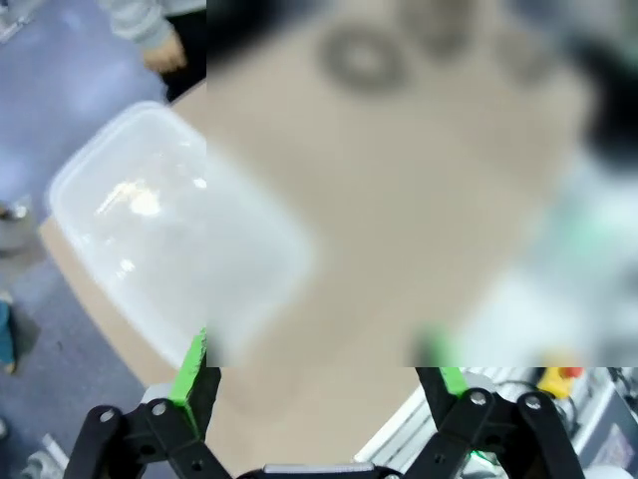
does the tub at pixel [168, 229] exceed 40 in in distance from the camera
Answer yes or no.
no
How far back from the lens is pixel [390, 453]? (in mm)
The camera is 583 mm from pixel [390, 453].
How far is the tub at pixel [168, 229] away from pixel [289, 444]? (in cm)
I'd say 34.9 cm.
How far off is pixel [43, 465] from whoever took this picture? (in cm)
Roughly 98.1 cm.
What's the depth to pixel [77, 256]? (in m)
0.477 m from the camera.
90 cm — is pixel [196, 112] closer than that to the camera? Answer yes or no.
yes
